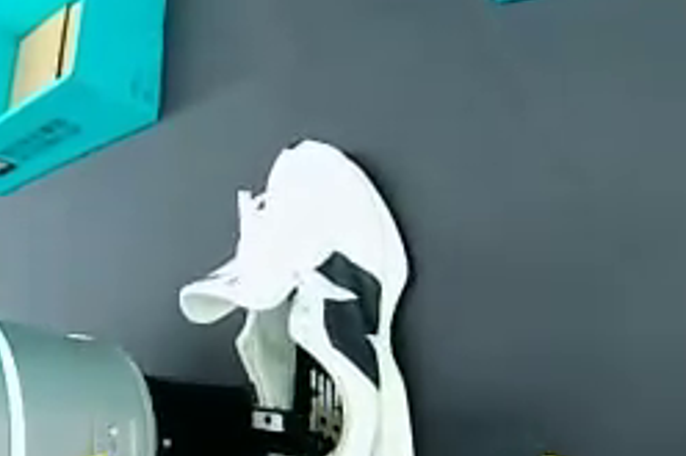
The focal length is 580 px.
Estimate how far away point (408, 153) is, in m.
0.498
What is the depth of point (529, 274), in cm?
43.3
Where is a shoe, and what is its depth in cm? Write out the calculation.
Pixel: (313, 280)
Edges: (241, 360), (404, 280)
Size in pixels = √((404 - 241)² + (360 - 280)²) = 182 px
Real size ≈ 14.3 cm
Distance = focal length · real size / size in pixels = 580 · 14.3 / 182 = 45.6 cm
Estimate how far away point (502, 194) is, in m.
0.453
